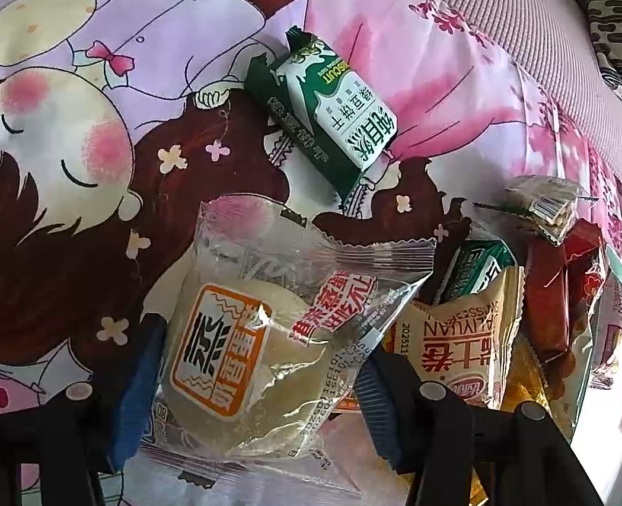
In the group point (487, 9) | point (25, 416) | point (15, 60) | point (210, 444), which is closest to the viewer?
point (25, 416)

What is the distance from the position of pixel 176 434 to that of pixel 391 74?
0.219 meters

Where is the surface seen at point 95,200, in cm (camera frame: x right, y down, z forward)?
(-9.0, -2.1, 13.2)

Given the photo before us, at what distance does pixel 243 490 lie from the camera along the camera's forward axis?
134 millimetres

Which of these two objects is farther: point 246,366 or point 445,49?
point 445,49

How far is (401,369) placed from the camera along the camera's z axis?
9.2 centimetres

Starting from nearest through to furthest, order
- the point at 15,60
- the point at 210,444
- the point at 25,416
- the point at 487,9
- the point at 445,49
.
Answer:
the point at 25,416
the point at 210,444
the point at 15,60
the point at 445,49
the point at 487,9

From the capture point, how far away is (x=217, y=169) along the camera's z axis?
6.13 inches

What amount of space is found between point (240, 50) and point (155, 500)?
8.58 inches

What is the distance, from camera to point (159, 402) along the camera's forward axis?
8.8 centimetres

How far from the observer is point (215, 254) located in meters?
0.098

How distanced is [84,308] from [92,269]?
1.6 cm

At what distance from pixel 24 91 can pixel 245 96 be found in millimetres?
111

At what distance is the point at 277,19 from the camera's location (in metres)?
0.176

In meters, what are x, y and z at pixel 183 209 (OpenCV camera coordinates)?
(-0.054, -0.018, 0.147)

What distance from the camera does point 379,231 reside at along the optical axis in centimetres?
18.1

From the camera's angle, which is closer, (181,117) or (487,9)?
(181,117)

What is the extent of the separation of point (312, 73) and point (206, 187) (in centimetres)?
7.1

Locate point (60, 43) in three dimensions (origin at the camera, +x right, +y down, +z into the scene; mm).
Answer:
(-120, -103, 125)

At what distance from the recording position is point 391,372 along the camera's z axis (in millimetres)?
91

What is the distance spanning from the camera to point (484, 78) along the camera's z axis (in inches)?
9.78

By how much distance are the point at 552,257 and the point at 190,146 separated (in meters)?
0.198

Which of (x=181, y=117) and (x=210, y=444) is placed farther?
(x=181, y=117)
